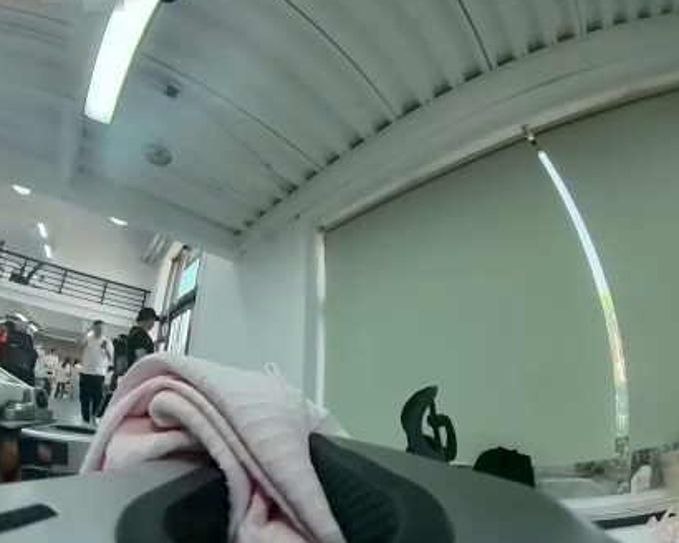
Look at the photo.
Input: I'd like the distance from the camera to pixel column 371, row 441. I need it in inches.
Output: 55.3 inches
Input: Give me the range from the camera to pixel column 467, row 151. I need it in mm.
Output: 1620 millimetres
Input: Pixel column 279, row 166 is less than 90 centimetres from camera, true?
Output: No
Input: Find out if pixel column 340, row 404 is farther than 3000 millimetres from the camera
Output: No
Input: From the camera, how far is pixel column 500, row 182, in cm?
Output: 149.3 centimetres
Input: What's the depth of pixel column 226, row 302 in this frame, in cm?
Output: 278.4 centimetres
